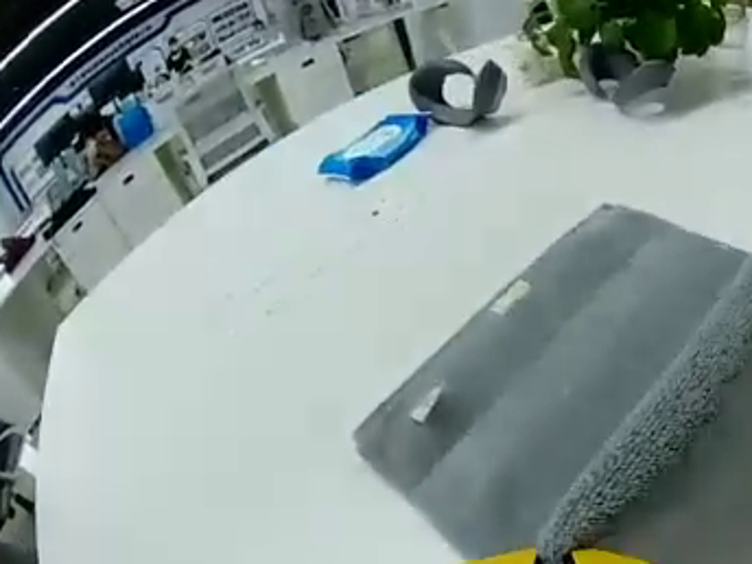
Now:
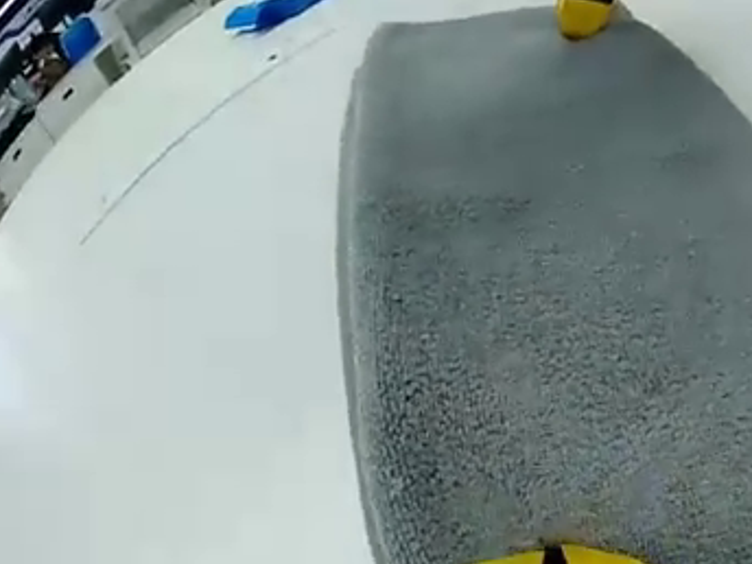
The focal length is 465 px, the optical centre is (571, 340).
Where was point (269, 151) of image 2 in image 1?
[402, 293]
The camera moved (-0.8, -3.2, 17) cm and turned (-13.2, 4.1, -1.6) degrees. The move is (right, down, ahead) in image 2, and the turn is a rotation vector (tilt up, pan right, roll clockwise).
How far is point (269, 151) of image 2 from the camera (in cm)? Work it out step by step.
In image 1: (402, 293)
Lens distortion: too large to triangulate
Estimated depth ≈ 21.8 cm
